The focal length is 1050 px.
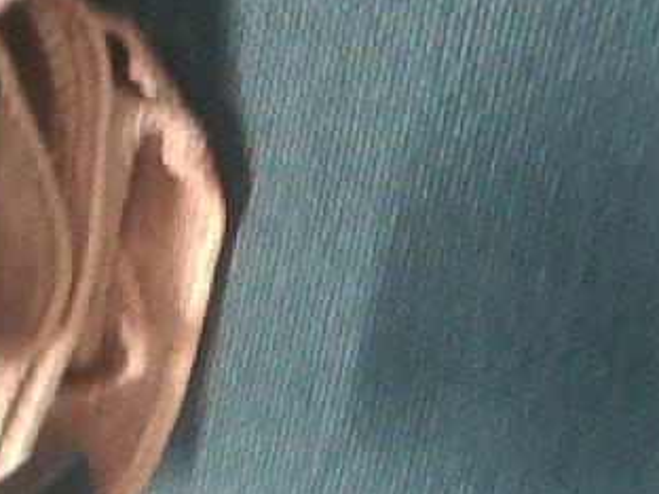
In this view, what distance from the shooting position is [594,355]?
0.464 feet

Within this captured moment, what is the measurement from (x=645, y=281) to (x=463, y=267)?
0.025 m

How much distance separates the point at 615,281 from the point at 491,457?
0.032 metres

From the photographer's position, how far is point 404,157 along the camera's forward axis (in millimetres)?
150

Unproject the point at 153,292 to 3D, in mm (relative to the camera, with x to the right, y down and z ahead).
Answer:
(-26, 7, 158)

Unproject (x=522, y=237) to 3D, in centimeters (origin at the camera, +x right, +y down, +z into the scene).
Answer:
(2.7, -0.1, 14.4)

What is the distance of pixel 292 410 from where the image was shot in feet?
0.536

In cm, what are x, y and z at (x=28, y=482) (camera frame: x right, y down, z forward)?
(-3.0, 2.3, 10.8)

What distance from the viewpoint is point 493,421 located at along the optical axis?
0.490ft

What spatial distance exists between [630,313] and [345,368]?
0.143ft

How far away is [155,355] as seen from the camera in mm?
159

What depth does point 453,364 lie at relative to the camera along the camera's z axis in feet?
0.495

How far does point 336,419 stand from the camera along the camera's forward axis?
160 millimetres

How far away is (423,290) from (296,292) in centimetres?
2.1

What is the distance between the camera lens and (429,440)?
0.505 feet

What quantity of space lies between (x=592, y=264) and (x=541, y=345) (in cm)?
1.3

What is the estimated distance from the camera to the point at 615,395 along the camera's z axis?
5.55 inches

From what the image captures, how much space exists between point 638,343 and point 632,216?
0.056ft
